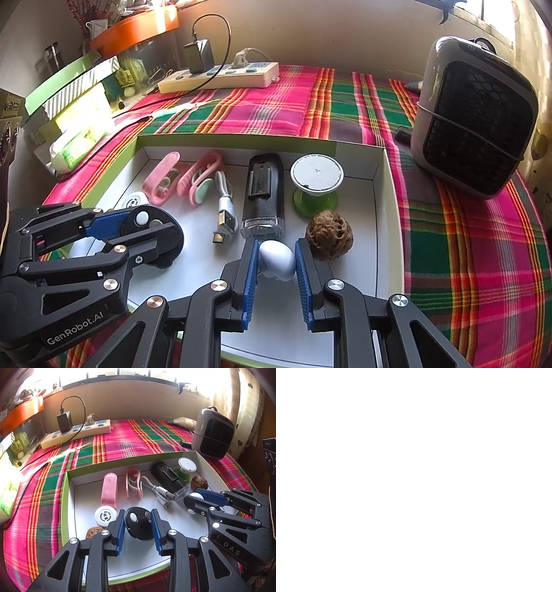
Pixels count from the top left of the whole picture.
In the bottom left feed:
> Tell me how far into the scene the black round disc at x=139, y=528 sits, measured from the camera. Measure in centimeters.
10.3
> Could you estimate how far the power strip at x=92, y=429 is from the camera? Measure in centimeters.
26.1
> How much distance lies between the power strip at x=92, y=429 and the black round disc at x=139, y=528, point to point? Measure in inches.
11.6
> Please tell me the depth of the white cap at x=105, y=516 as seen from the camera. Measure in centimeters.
11.1
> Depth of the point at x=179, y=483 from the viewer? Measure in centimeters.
14.7
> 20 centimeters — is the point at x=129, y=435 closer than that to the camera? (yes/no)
no
